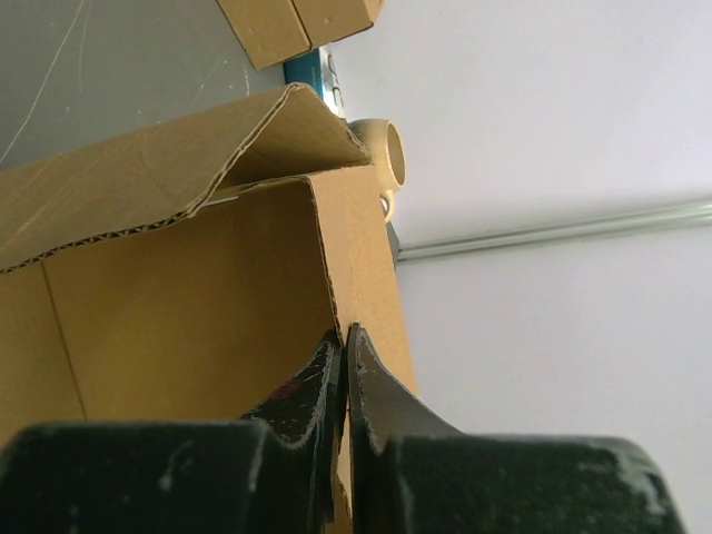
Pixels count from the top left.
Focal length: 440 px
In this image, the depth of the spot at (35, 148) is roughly 22 cm.
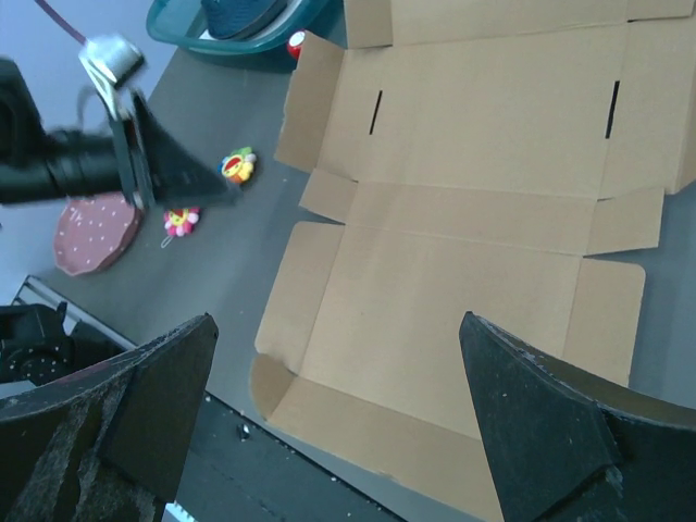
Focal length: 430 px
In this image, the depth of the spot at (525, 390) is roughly 10 cm.
